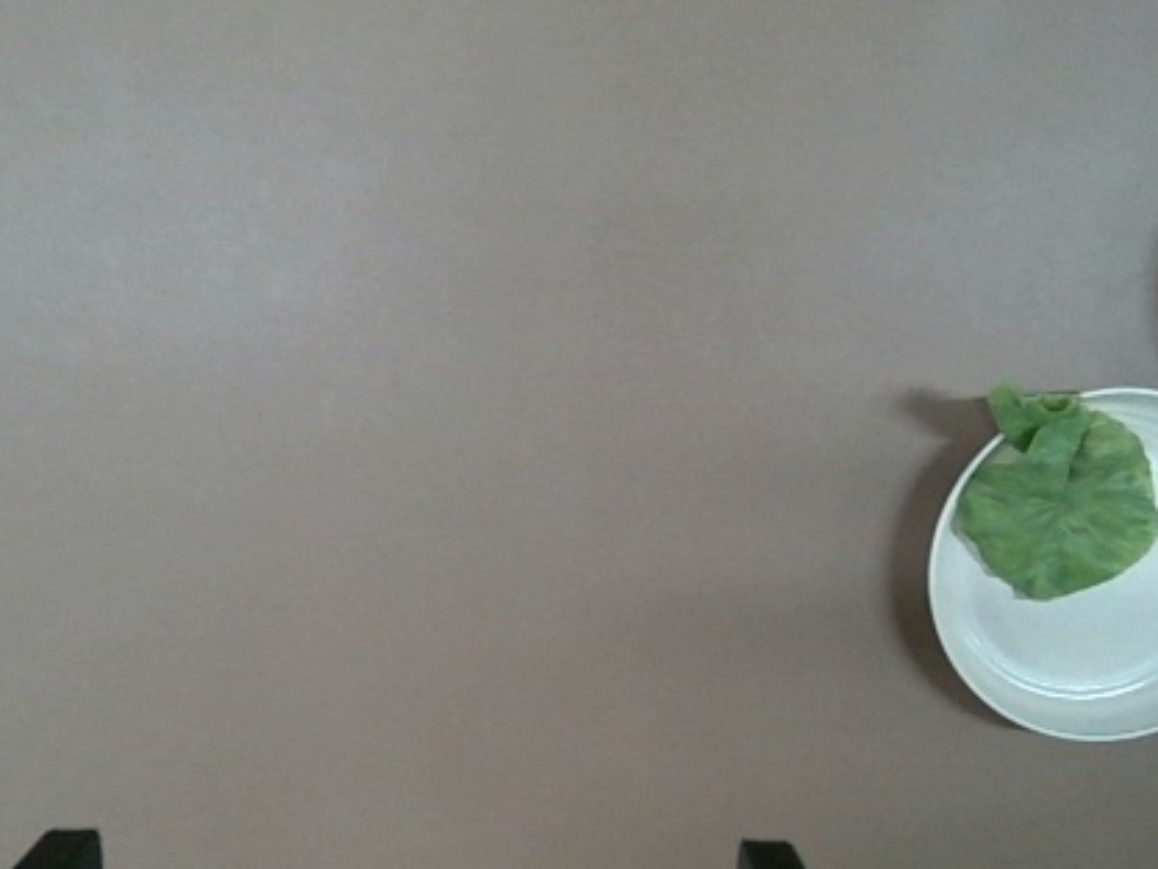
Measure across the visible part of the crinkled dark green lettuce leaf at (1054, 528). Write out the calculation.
Real size ≈ 10.9 cm
Edge pixels: (1034, 597), (1091, 408)
Apparent size = √((1091 − 1034)² + (597 − 408)²) = 197 px
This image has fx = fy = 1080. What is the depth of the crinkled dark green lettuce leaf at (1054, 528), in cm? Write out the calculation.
Depth = focal length × real size ÷ apparent size = 1080 × 10.9 ÷ 197 = 59.8 cm
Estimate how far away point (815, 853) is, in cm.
64.2
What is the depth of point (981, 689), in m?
0.600
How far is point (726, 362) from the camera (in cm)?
60.1
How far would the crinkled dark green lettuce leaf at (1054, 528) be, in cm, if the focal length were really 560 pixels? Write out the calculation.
Depth = focal length × real size ÷ apparent size = 560 × 10.9 ÷ 197 = 31.0 cm
